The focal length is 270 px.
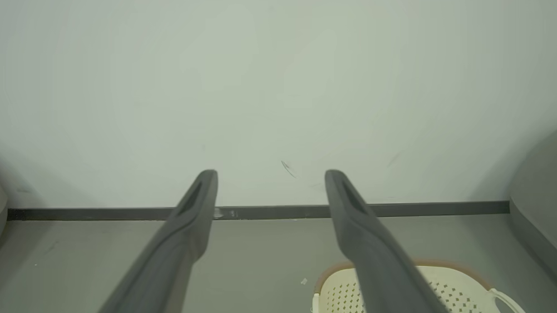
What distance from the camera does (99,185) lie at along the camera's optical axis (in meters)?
0.743

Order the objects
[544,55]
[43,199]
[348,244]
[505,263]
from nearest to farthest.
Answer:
[348,244] → [544,55] → [505,263] → [43,199]

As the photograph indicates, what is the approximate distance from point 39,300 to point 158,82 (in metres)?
0.547

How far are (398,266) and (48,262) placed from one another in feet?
2.860

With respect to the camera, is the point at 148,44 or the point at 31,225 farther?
the point at 31,225

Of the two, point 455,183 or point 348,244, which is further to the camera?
point 455,183

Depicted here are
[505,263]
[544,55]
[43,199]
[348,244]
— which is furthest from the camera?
[43,199]

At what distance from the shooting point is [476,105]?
1.915 ft

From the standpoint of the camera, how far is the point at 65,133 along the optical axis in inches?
25.40

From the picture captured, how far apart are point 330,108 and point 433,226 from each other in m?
0.439

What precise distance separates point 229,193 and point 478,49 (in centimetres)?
65.7

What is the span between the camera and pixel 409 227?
2.405ft

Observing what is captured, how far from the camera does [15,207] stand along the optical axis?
2.633 ft

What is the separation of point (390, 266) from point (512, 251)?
0.833 metres

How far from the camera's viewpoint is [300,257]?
671mm

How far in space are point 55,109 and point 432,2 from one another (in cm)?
83.0

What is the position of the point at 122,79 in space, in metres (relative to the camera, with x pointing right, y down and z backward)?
(-0.333, -0.164, -0.568)

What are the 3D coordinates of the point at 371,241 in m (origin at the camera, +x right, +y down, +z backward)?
(0.026, 0.023, -0.076)

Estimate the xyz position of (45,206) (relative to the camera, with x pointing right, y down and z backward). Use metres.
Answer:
(-0.698, 0.152, -0.796)

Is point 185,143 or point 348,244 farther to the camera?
point 185,143

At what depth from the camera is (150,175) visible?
719mm

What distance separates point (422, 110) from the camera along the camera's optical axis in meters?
0.594

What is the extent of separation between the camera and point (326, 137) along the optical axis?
25.25 inches
